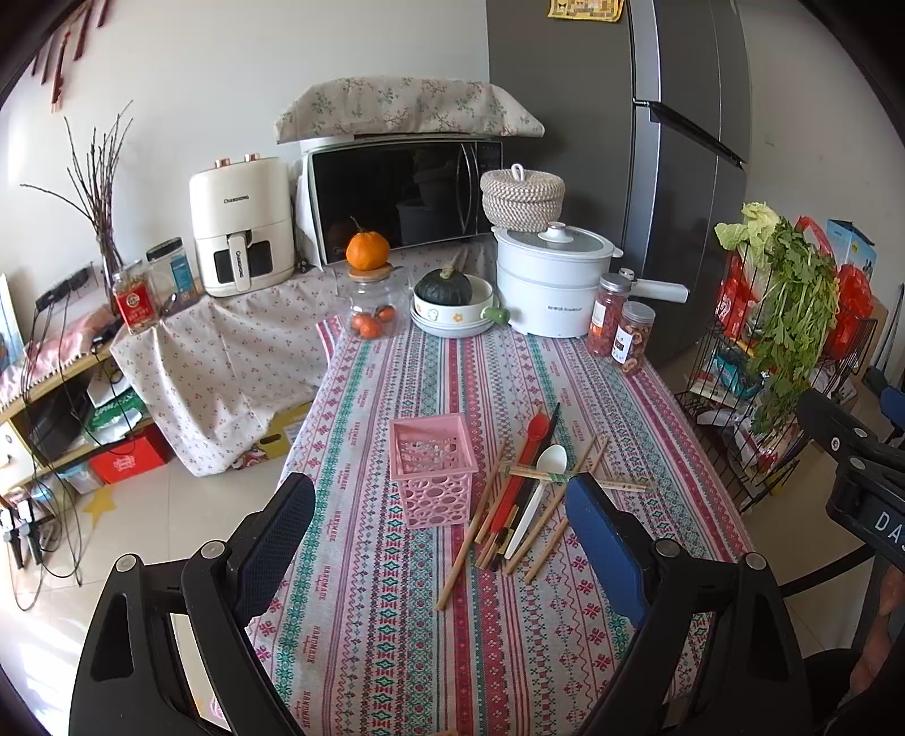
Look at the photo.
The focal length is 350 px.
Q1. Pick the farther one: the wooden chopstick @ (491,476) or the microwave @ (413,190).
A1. The microwave

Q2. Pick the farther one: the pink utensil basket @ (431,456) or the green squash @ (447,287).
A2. The green squash

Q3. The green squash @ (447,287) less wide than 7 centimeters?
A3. Nope

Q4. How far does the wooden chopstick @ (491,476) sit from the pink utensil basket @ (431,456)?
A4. 8.3 centimeters

